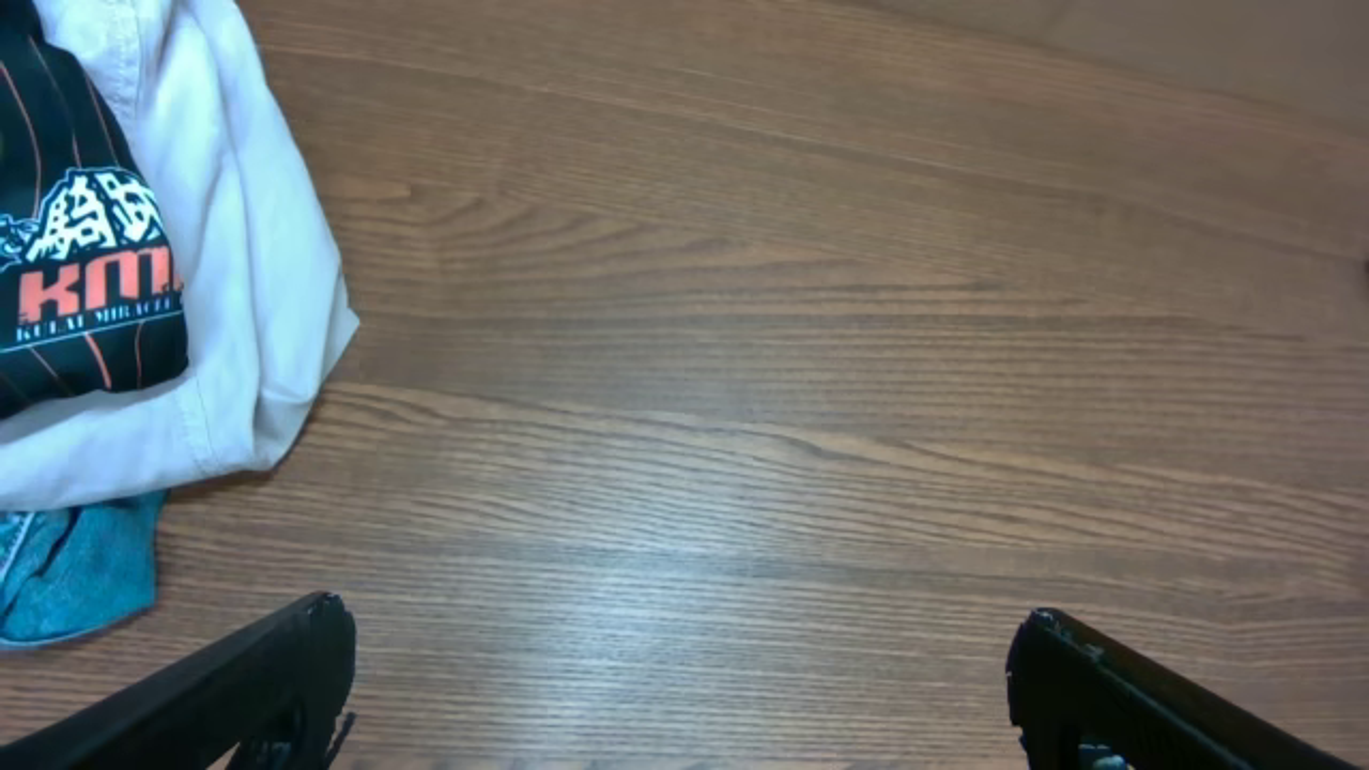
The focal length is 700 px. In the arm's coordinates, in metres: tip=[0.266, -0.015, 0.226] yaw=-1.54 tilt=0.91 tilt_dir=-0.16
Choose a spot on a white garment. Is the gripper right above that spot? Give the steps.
White garment: pixel (97, 448)
Where the gripper would land: (549, 682)
Error right in the picture: about -0.175 m
Error up in the picture: about 0.073 m
Picture right, in the arm's axes = (cos(yaw), sin(yaw)) = (cos(-1.54), sin(-1.54)) = (0.031, -1.000)
Picture up, in the arm's axes = (-sin(yaw), cos(yaw)) = (1.000, 0.031)
Move = error right * picture right + error up * picture up = -0.175 * (0.031, -1.000) + 0.073 * (1.000, 0.031) = (0.068, 0.177) m
Target = tip + move = (0.266, -0.015) + (0.068, 0.177) = (0.334, 0.162) m
Distance to move = sqrt(0.068^2 + 0.177^2) = 0.190 m
Lined up (within 0.02 m)? 0.190 >= 0.02, so no
